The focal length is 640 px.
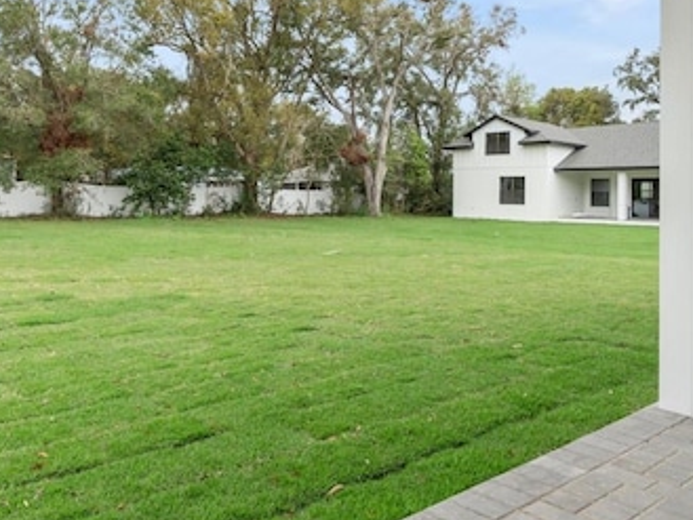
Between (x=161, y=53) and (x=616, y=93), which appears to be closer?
(x=161, y=53)

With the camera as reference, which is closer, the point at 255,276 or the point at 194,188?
the point at 255,276

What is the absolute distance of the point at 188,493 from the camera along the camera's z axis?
251cm

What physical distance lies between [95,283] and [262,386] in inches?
165

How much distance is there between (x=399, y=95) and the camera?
2776 centimetres

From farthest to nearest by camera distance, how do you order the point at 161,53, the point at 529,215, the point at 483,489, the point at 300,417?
the point at 529,215 → the point at 161,53 → the point at 300,417 → the point at 483,489

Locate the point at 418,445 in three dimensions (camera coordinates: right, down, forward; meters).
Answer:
(0.32, 0.85, 3.11)

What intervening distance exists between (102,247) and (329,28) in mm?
14739

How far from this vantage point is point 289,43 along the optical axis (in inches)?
883

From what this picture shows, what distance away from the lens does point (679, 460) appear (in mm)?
3107

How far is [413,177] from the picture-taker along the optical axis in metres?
27.1

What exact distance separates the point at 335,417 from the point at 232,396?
64cm

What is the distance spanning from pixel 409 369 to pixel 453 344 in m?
0.81

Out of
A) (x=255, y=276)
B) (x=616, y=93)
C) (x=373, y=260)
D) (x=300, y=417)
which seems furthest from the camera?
(x=616, y=93)

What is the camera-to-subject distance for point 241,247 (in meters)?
12.0

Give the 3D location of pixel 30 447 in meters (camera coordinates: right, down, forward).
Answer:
(-1.42, 0.84, 2.83)

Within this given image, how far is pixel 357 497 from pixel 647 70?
3782 cm

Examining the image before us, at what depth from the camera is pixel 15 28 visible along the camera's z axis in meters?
16.5

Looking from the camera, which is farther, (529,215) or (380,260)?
(529,215)

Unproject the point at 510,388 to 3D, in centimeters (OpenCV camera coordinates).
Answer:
(96, 75, 401)

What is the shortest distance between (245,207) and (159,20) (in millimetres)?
6823

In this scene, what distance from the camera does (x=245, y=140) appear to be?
69.1 ft

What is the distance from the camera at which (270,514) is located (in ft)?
7.88
